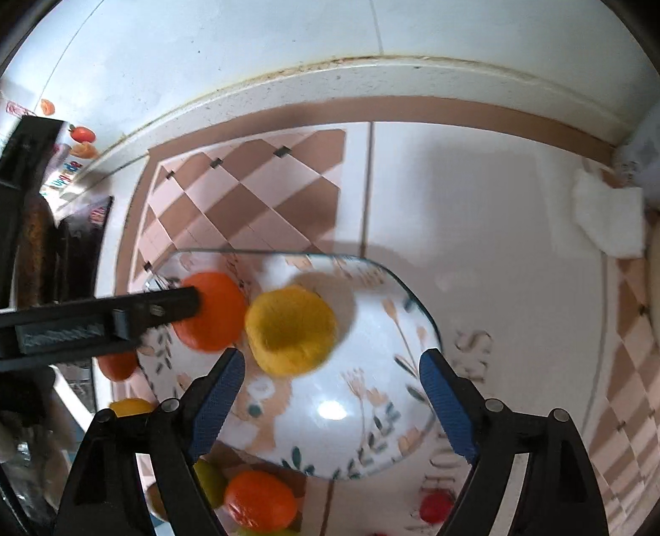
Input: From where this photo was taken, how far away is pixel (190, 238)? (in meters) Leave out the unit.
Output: 0.239
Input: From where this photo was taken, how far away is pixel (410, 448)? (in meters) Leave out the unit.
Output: 0.129
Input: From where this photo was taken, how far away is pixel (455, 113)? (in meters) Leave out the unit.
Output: 0.187
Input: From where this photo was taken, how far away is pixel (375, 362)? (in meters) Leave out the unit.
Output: 0.166
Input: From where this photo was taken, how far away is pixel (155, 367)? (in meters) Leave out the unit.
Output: 0.204
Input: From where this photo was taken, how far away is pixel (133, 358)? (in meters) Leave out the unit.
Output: 0.225
